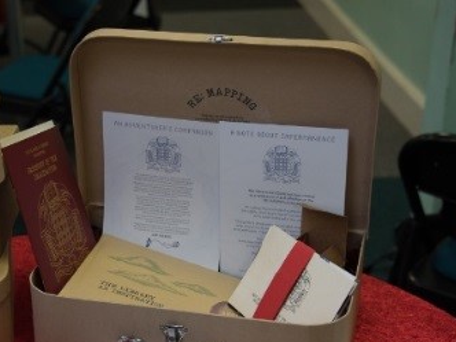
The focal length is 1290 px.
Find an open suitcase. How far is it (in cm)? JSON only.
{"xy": [171, 96], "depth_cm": 147.0}
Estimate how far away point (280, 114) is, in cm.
144.3
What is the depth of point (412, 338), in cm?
146.3
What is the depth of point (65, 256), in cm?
145.0
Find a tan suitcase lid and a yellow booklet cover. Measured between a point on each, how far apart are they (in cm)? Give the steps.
Tan suitcase lid: pixel (216, 81), depth ~ 144.7 cm
Yellow booklet cover: pixel (149, 279), depth ~ 147.0 cm
Gap in the image plane ~ 23.5 cm
Depth gap = 147.0 - 144.7 = 2.3 cm
Distance = sqrt(gap in the image plane**2 + depth gap**2) = sqrt(23.5**2 + 2.3**2) = 23.6 cm
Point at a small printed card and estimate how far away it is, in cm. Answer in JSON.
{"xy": [291, 283], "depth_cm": 137.9}
